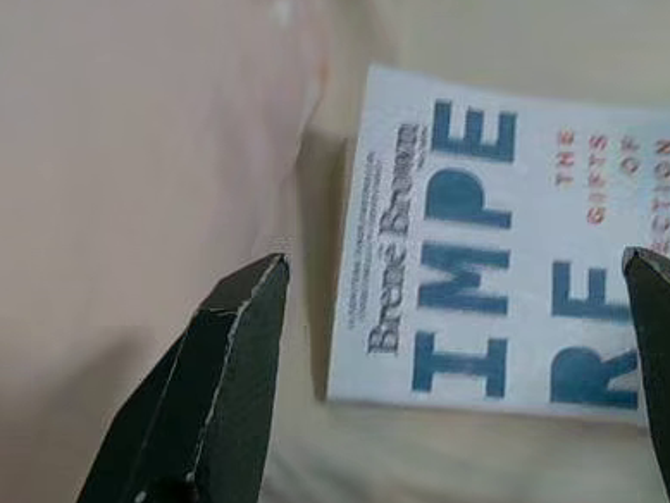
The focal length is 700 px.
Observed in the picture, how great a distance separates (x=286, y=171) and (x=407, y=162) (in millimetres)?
53

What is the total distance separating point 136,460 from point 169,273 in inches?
5.52

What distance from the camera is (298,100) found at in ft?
0.929

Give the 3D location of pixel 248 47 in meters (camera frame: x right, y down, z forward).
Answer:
(-0.031, -0.075, 0.254)

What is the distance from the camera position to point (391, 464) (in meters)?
0.280

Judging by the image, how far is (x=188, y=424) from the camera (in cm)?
7.6

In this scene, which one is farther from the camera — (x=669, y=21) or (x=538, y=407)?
(x=669, y=21)

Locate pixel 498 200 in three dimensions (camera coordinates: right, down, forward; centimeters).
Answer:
(7.1, -2.2, 29.9)

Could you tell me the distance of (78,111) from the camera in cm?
20.2

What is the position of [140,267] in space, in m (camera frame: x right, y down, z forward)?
(-0.055, 0.004, 0.203)

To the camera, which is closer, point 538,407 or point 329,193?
point 538,407

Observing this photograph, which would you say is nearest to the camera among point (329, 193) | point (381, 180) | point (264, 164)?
point (264, 164)

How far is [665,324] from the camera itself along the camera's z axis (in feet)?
0.311

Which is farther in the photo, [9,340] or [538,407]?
[538,407]

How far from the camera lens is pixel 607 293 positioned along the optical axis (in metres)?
0.297

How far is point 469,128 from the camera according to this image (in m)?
0.302

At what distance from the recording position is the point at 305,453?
278 mm

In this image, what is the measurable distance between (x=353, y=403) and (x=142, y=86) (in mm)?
147

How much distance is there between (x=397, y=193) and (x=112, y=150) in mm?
126

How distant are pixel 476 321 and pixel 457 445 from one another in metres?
0.049

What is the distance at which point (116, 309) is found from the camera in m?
0.196

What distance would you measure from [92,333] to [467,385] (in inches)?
6.12

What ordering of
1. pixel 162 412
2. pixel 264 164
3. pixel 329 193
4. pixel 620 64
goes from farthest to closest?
pixel 620 64 > pixel 329 193 > pixel 264 164 > pixel 162 412
